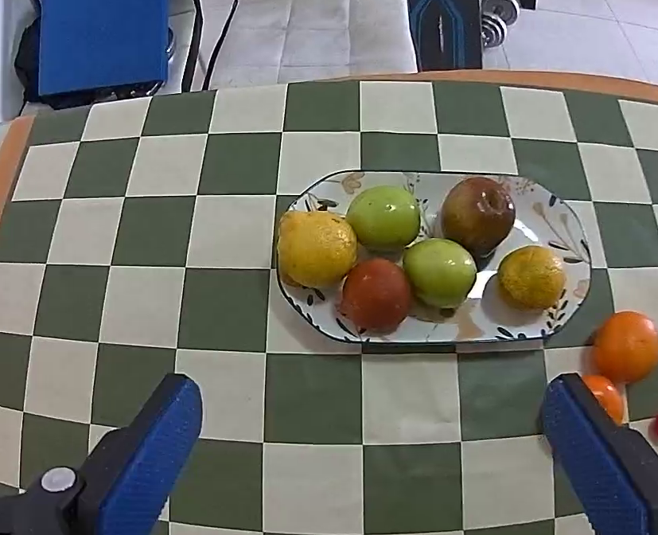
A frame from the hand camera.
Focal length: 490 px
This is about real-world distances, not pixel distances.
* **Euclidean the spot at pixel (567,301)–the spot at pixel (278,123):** 33.3 centimetres
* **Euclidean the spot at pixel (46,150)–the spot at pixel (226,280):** 29.2 centimetres
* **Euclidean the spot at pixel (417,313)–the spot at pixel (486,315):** 6.0 centimetres
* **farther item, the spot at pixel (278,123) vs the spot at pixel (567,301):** the spot at pixel (278,123)
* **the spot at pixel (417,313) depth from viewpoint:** 40.0 centimetres
